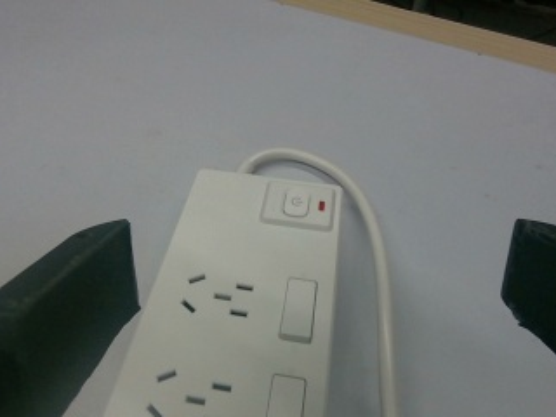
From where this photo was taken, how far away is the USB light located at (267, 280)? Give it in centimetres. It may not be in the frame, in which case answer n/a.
n/a
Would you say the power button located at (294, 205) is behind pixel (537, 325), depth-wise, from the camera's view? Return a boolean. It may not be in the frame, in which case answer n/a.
true
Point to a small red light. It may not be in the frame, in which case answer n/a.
(322, 207)
